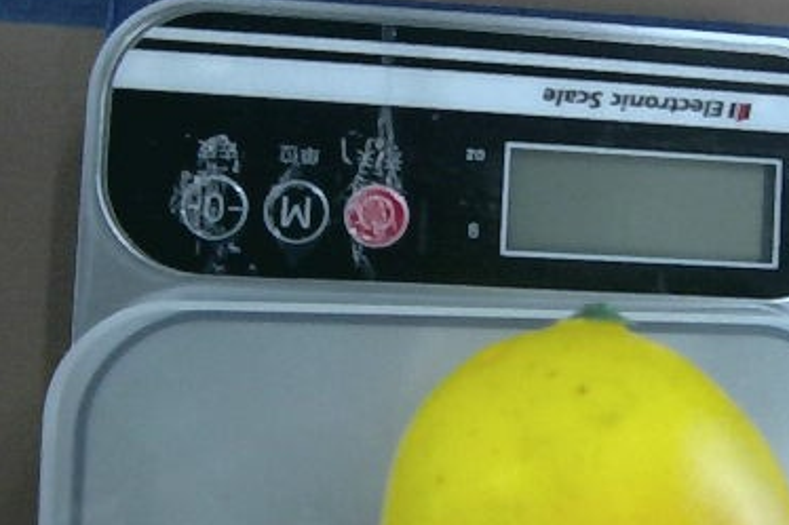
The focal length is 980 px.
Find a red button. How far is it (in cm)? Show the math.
Location: (378, 216)
Opposite edges: (344, 216), (408, 216)
Apparent span = 408 - 344 = 64 px
Physical span ≈ 1.1 cm
Distance from the camera = focal length * physical span / apparent span = 980 * 1.1 / 64 = 16.8 cm
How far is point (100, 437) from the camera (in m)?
0.159
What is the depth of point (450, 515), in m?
0.131
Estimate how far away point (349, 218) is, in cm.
17.7
